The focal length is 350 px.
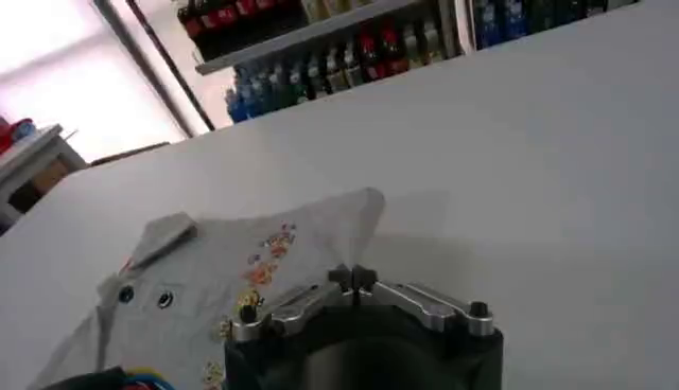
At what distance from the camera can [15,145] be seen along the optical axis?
3.550 feet

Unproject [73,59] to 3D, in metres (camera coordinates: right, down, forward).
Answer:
(-1.572, -0.823, 2.021)

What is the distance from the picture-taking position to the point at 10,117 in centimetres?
231.8

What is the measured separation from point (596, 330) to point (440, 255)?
104 millimetres

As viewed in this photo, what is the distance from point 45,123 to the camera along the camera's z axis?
232.9 centimetres

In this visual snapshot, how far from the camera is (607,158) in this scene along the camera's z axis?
0.28m

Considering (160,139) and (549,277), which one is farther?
(160,139)

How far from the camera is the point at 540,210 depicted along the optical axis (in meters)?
0.27

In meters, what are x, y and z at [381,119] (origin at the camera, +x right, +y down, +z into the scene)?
(0.047, -0.103, 0.440)

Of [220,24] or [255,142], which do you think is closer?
[255,142]

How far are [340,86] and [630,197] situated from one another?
1.16 m

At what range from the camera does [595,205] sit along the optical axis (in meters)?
0.25

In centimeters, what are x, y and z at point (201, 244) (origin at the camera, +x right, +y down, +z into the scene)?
(-15.4, 4.6, 37.7)

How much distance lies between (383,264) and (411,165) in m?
0.12

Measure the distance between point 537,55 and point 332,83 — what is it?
37.07 inches

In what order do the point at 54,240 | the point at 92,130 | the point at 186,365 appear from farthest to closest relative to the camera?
the point at 92,130
the point at 54,240
the point at 186,365

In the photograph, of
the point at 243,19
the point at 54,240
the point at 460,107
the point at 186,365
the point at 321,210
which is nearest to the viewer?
the point at 186,365

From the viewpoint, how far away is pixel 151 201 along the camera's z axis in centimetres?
48.6

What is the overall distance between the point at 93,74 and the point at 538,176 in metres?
2.54

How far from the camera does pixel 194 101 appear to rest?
1289 mm

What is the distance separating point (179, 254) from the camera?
1.234ft

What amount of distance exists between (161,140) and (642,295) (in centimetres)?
260.5

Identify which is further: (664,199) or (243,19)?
(243,19)
